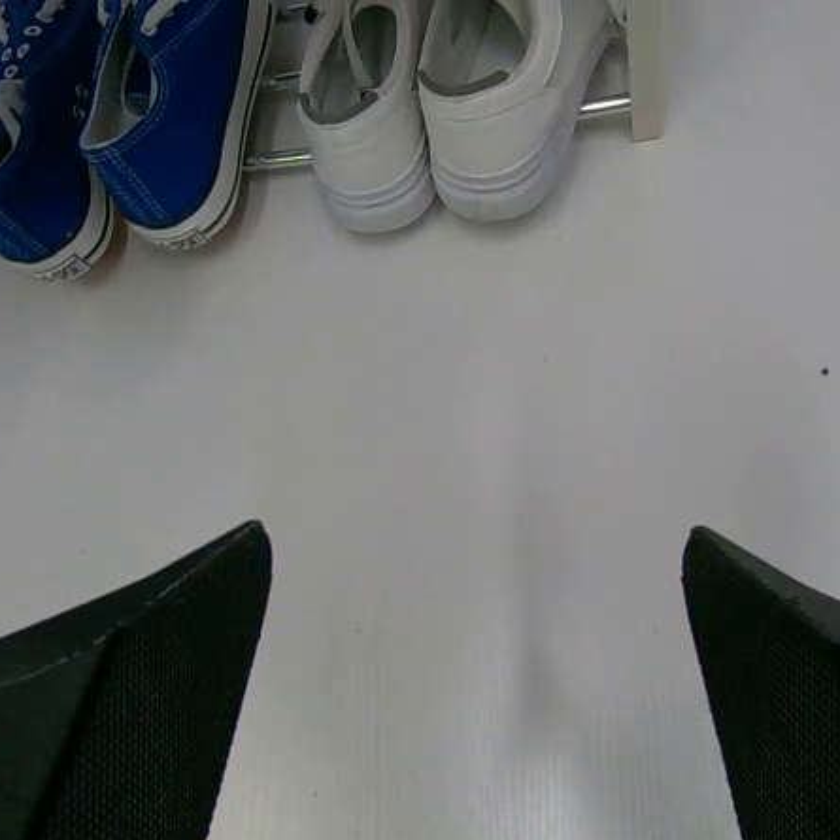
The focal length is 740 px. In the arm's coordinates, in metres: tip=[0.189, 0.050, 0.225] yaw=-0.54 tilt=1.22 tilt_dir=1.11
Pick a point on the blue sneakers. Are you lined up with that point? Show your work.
Blue sneakers: at (106, 114)
Spot straight below the gripper: (567, 641)
Gap right in the image ≈ -0.234 m
Gap up in the image ≈ 0.271 m
Image right, in the arm's axes = (cos(yaw), sin(yaw)) = (cos(-0.54), sin(-0.54)) = (0.858, -0.514)
Image up, in the arm's axes = (-sin(yaw), cos(yaw)) = (0.514, 0.858)
Move = gap right × image right + gap up × image up = -0.234 × (0.858, -0.514) + 0.271 × (0.514, 0.858) = (-0.061, 0.353) m
Goal = tip + move = (0.189, 0.050) + (-0.061, 0.353) = (0.128, 0.403) m
Length of the move = √((-0.061)² + 0.353²) = 0.358 m
Lined up (within 0.02 m)? 0.358 ≥ 0.02, so no
